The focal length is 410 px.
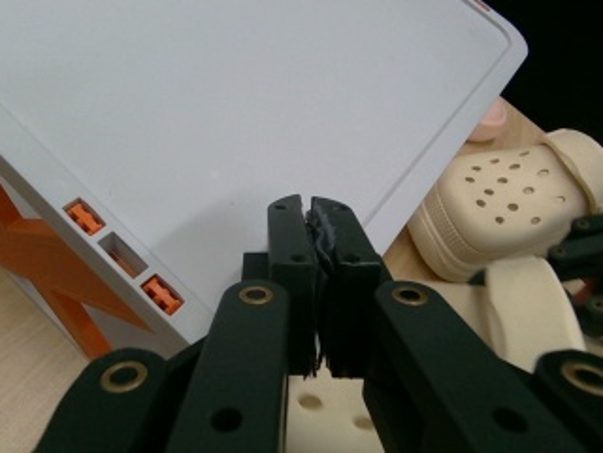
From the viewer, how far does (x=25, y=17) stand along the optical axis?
0.379 ft

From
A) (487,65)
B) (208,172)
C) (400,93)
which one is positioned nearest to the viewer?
(208,172)

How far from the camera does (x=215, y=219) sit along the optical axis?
0.357 feet

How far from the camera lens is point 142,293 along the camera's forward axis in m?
0.090

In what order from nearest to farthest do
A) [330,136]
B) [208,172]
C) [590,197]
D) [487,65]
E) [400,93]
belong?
[208,172], [330,136], [400,93], [487,65], [590,197]

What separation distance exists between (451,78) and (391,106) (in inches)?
1.77

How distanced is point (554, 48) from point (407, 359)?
0.702m

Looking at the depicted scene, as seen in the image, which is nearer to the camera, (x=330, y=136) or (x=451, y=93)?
(x=330, y=136)

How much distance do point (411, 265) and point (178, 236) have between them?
28.4 centimetres

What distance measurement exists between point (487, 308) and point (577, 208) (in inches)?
8.01

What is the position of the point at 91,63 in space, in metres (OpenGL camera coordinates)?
(-0.063, 0.049, -0.117)

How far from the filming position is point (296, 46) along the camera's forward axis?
0.158 meters

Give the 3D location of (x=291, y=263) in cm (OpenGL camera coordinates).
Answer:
(-0.2, -0.7, -7.8)

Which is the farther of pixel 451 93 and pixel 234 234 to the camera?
pixel 451 93

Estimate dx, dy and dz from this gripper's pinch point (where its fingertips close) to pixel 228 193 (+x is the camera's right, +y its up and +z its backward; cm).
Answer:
(-2.1, 1.1, -0.2)

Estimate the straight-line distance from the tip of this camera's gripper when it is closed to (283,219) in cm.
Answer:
2.0

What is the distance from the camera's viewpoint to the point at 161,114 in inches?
4.65

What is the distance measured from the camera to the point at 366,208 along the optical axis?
0.131m

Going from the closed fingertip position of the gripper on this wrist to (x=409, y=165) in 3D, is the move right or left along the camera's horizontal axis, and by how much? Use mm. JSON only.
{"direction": "right", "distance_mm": 38}

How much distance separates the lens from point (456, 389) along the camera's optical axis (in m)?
0.055

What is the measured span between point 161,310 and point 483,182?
31.2 centimetres

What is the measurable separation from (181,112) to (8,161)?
0.160ft

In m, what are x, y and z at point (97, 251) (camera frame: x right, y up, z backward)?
(-0.047, -0.006, -0.091)

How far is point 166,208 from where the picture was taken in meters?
0.105

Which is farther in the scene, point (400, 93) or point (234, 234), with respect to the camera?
point (400, 93)

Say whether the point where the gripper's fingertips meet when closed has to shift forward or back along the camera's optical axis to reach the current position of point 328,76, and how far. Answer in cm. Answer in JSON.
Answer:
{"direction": "forward", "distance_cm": 4.4}

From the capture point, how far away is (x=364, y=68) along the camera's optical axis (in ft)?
0.548
